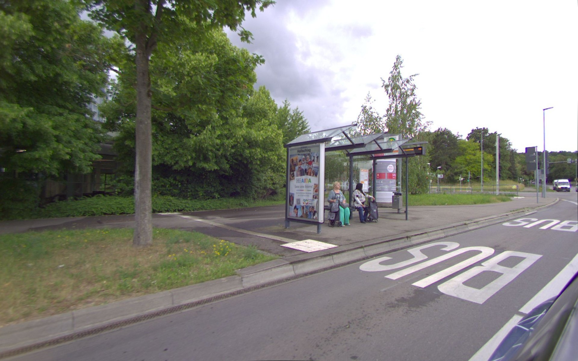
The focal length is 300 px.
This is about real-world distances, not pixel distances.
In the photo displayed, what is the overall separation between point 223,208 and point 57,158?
7.37 metres

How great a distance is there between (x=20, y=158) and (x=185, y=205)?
6.49 m

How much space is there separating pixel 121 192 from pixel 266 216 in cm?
756

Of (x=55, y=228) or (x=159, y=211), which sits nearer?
(x=55, y=228)

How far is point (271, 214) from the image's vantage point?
12627 mm

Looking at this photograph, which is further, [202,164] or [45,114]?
[202,164]

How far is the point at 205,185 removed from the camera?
1643 cm

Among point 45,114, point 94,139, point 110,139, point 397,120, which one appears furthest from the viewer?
point 397,120

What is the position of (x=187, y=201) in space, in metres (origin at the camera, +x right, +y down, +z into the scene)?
(-4.93, 1.18, 15.04)

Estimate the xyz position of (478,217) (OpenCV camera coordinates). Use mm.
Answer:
(7534, 1499, 11656)

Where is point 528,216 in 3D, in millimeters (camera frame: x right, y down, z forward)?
(11007, 1702, 13521)

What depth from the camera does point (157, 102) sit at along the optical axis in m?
6.41

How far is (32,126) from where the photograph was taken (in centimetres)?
935

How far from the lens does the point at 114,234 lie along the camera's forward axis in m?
7.27

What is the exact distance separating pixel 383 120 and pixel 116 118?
60.7 feet

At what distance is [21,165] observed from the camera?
937 centimetres

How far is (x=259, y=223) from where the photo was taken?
31.7 ft

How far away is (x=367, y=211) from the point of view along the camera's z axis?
33.7 ft

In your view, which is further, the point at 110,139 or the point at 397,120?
the point at 397,120

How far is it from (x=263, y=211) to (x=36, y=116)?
9007mm

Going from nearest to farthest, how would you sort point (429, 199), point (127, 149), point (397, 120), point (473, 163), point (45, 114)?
1. point (45, 114)
2. point (127, 149)
3. point (397, 120)
4. point (429, 199)
5. point (473, 163)

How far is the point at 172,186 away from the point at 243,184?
4.83m

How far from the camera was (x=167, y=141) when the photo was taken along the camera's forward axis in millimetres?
14714
